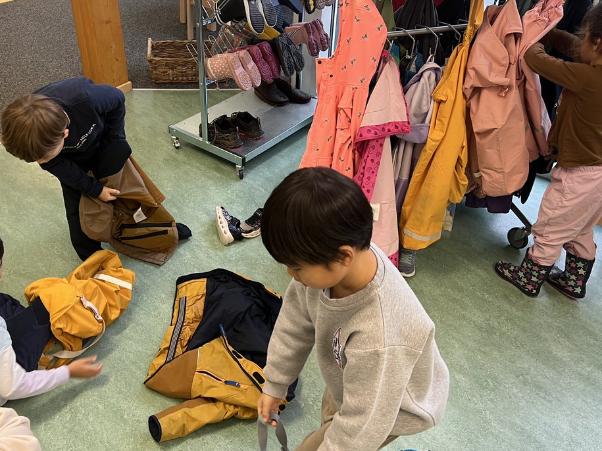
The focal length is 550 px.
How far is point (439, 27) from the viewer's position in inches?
86.3

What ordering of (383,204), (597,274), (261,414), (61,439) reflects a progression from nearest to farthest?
(261,414) → (61,439) → (383,204) → (597,274)

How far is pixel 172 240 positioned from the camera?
264cm

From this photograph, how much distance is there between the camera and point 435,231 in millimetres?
2448

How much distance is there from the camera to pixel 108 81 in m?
3.91

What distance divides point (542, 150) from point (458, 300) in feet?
2.48

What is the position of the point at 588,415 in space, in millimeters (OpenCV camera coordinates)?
(1067, 705, 2109)

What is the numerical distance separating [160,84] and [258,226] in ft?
6.58

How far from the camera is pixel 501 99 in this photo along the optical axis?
2179 millimetres

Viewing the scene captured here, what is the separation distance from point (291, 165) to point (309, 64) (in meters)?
1.02

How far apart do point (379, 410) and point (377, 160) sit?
1266 millimetres

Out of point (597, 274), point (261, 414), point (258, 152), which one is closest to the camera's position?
point (261, 414)

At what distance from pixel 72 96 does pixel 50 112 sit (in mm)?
204

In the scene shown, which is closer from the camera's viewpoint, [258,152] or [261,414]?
[261,414]

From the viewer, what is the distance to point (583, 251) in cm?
248

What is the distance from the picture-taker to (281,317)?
1.37 m

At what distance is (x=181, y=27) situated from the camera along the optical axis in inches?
202

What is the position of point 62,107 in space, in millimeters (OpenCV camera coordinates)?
(-883, -438, 2020)

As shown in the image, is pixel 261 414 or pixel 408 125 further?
pixel 408 125

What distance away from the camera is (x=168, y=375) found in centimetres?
200

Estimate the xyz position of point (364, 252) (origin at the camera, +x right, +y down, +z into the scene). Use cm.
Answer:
(12, 5, 109)

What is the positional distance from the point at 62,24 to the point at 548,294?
4.72 m

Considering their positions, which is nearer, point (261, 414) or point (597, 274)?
point (261, 414)
